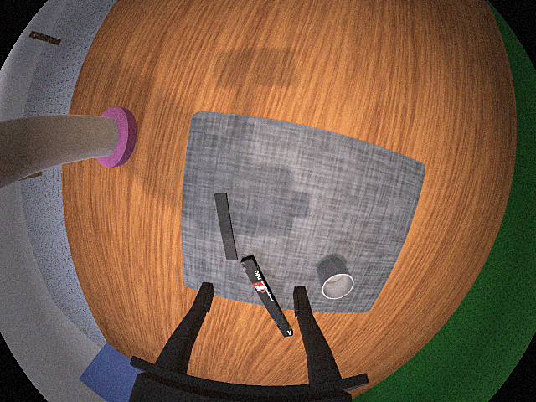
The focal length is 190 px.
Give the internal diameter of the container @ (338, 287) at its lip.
37 mm
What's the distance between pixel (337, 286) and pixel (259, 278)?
104 mm
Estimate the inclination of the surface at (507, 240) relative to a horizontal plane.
90°
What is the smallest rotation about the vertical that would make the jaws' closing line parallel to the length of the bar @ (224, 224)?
84°
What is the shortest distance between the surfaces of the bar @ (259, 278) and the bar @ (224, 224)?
6 mm
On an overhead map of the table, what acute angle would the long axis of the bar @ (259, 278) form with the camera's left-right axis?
69°
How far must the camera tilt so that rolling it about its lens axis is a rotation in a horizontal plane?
14°
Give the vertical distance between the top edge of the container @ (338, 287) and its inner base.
30 mm
